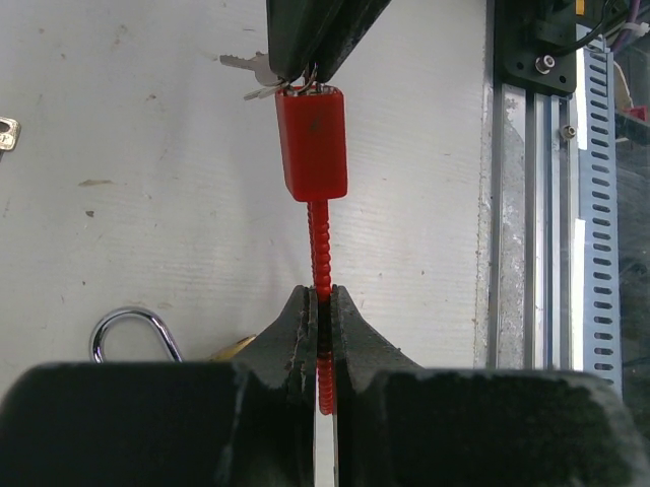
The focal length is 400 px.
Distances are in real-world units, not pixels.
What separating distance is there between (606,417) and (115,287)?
0.698ft

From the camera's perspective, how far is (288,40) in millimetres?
107

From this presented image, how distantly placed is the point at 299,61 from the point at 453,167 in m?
0.186

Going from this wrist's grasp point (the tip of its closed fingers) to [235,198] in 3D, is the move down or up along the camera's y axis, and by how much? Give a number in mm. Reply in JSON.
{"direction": "up", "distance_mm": 46}

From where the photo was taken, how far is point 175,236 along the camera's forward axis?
213 millimetres

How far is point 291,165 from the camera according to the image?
0.381 feet

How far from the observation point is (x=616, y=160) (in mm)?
317

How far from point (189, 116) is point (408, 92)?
0.143 m

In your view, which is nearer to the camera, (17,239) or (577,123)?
(17,239)

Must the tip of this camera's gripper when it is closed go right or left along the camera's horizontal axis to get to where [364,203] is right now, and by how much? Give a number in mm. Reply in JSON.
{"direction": "right", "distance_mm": 24}

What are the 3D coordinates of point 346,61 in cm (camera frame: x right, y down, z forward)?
(1.4, -12.1, 25.7)

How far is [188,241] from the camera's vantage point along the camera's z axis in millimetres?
214

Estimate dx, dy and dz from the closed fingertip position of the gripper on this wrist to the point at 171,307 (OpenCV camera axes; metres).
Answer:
(-0.081, 0.014, 0.058)

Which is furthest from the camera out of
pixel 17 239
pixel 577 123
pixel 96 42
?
pixel 577 123

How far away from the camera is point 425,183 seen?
0.261 m

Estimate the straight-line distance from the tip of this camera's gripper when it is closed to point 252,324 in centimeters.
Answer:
8.2

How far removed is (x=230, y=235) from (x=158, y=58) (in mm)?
109

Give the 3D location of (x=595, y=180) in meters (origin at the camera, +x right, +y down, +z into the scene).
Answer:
(0.211, -0.053, 0.308)

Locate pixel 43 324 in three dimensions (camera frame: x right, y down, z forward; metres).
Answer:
(-0.136, 0.037, 0.190)

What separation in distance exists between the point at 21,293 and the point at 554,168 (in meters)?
0.345

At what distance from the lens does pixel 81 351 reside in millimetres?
192

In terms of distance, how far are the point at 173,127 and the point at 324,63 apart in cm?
13.8

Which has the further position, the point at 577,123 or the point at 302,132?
the point at 577,123

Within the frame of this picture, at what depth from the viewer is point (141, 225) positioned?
0.684ft

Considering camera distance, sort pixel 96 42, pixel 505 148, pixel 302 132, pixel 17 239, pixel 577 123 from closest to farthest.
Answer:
pixel 302 132 < pixel 17 239 < pixel 96 42 < pixel 505 148 < pixel 577 123

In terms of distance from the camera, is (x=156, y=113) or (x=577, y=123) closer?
(x=156, y=113)

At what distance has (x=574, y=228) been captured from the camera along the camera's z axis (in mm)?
294
